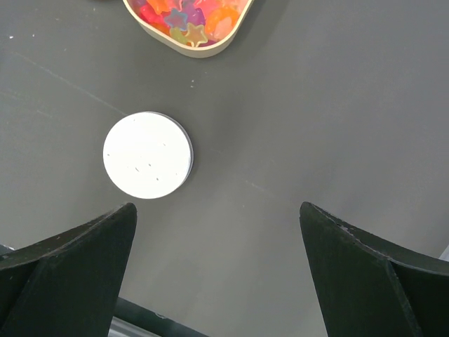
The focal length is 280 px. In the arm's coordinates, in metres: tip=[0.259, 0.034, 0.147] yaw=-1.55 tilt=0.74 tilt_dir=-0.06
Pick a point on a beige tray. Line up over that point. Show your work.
Beige tray: pixel (201, 52)
Where the gripper would land: (208, 172)
Gap right in the picture: about -0.008 m
Gap up in the picture: about 0.108 m
Picture right, in the arm's axes = (cos(yaw), sin(yaw)) = (cos(-1.55), sin(-1.55)) = (0.021, -1.000)
Picture up, in the arm's axes = (-sin(yaw), cos(yaw)) = (1.000, 0.021)
Move = gap right * picture right + gap up * picture up = -0.008 * (0.021, -1.000) + 0.108 * (1.000, 0.021) = (0.108, 0.010) m
Goal = tip + move = (0.259, 0.034) + (0.108, 0.010) = (0.367, 0.044) m
Distance to move = sqrt(0.108^2 + 0.010^2) = 0.108 m
Lined up before moving (within 0.02 m)? 0.108 >= 0.02, so no
